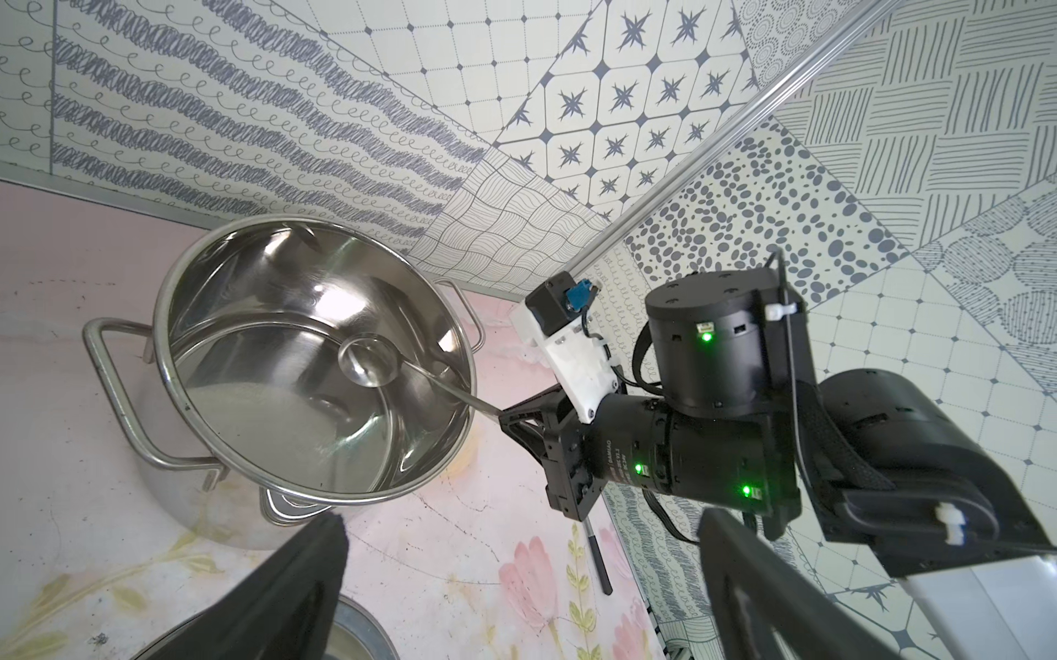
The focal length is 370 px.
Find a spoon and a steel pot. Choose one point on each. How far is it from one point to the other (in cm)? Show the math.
Spoon: pixel (372, 361), depth: about 50.3 cm
Steel pot: pixel (303, 457), depth: about 40.5 cm
Difference in the image plane: about 9.6 cm
Depth difference = 50.3 - 40.5 = 9.8 cm
Total distance = sqrt(difference in the image plane^2 + depth difference^2) = sqrt(9.6^2 + 9.8^2) = 13.7 cm
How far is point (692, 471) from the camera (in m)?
0.210
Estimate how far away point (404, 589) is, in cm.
40.8
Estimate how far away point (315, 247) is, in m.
0.392
